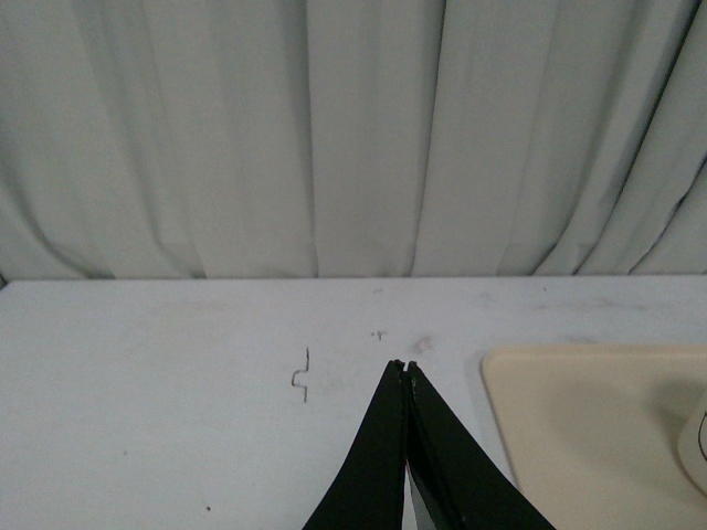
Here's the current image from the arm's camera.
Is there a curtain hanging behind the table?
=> Yes, a curtain hangs behind the table.
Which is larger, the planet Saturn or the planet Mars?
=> Saturn
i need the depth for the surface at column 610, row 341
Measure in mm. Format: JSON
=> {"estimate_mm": 474}
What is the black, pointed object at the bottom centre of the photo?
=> It is the gripper, with its two fingers tapering to a point.
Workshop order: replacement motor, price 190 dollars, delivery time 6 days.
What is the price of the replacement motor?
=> 190 dollars
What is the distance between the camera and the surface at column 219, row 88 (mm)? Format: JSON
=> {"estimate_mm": 410}
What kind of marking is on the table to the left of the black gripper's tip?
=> A thin, dark squiggly line
